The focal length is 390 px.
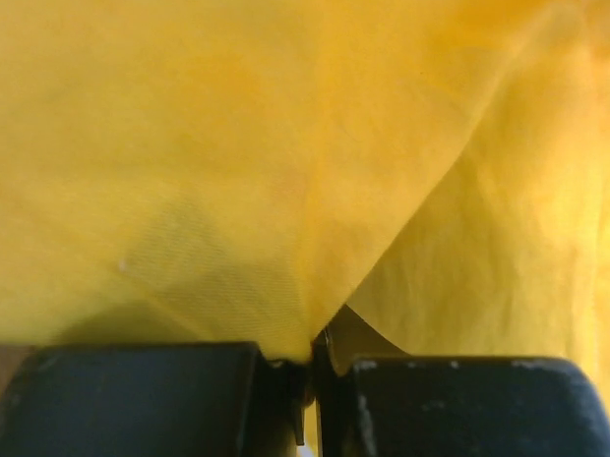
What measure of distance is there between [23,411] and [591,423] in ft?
0.15

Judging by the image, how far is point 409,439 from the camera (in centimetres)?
2.9

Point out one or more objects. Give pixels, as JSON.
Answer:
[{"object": "pillowcase fabric", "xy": [287, 168]}]

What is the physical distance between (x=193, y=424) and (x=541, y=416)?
2.7 cm

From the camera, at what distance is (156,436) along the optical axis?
0.097 ft

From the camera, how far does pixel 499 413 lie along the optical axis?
0.03m

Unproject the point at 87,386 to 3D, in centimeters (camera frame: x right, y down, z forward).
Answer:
(-1.8, 1.3, 3.2)

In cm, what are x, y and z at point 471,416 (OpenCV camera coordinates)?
(1.3, 1.5, 3.0)

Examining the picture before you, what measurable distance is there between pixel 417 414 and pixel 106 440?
0.079 feet

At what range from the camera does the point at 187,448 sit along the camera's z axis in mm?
29

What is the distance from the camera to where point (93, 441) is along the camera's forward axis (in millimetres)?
29

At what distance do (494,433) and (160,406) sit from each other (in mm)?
26

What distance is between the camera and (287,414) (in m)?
0.06

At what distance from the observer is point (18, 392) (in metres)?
0.03

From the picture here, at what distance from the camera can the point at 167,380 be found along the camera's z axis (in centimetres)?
3.2
